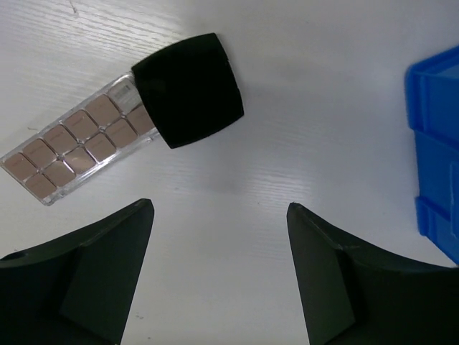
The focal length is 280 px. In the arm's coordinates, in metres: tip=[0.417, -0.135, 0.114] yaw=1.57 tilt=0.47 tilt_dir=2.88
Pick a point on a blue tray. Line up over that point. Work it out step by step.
Blue tray: at (432, 79)
Spot straight below the gripper: (207, 146)
Error right in the image: about 0.162 m
Error up in the image: about 0.057 m
Image right, in the arm's axes = (cos(yaw), sin(yaw)) = (cos(1.57), sin(1.57)) = (0.001, 1.000)
Image up, in the arm's axes = (-sin(yaw), cos(yaw)) = (-1.000, 0.001)
Move = error right * image right + error up * image up = 0.162 * (0.001, 1.000) + 0.057 * (-1.000, 0.001) = (-0.057, 0.162) m
Target = tip + move = (0.417, -0.135) + (-0.057, 0.162) = (0.360, 0.027) m
Length of the move = sqrt((-0.057)^2 + 0.162^2) = 0.172 m
Lined up before the move (within 0.02 m)? 0.172 >= 0.02, so no
